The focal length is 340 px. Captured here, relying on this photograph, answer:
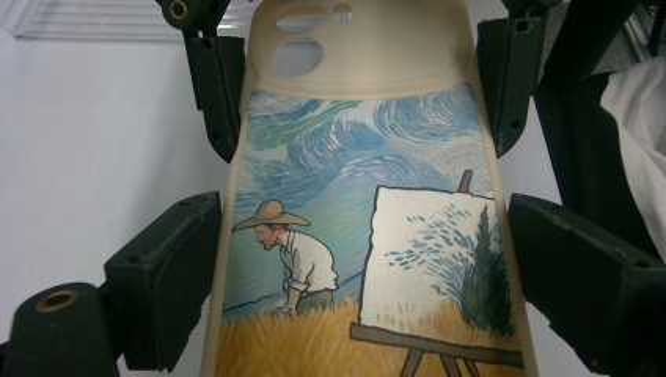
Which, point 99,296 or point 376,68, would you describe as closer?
point 99,296

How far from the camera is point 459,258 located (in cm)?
8.1

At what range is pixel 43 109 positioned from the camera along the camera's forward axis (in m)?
0.228

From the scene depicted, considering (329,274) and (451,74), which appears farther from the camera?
(451,74)

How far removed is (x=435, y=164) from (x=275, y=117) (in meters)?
0.047

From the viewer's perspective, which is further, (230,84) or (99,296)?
(230,84)

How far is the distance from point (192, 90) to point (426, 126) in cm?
19.1

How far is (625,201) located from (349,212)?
0.762ft

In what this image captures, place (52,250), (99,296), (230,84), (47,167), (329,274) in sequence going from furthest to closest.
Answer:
(47,167) → (52,250) → (230,84) → (329,274) → (99,296)

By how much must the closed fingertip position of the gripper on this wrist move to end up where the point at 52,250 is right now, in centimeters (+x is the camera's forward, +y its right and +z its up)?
(7.4, -16.5, -2.7)

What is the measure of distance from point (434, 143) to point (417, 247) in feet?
0.099

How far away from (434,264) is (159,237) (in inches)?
2.38

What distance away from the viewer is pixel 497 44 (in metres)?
0.100

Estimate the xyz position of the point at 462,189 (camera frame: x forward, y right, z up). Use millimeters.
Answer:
(88, 34, 0)

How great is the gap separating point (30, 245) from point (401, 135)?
215 mm

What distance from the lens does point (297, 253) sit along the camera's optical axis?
81 millimetres

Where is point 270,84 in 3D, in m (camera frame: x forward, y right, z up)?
(0.104, -0.019, 0.032)

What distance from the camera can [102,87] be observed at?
0.772 ft

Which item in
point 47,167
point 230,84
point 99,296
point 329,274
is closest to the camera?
point 99,296

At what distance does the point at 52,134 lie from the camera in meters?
0.220

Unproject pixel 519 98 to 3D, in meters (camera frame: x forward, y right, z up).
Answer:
(0.102, 0.056, 0.027)

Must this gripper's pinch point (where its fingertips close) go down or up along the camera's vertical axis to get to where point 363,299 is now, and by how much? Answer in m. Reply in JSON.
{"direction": "down", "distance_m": 0.018}

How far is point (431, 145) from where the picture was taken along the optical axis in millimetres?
94

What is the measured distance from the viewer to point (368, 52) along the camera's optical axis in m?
0.107

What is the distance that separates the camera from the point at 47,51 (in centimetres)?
25.0

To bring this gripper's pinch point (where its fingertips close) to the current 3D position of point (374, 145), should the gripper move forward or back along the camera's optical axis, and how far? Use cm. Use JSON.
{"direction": "back", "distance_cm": 2.0}

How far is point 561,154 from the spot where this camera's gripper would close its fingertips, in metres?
0.216
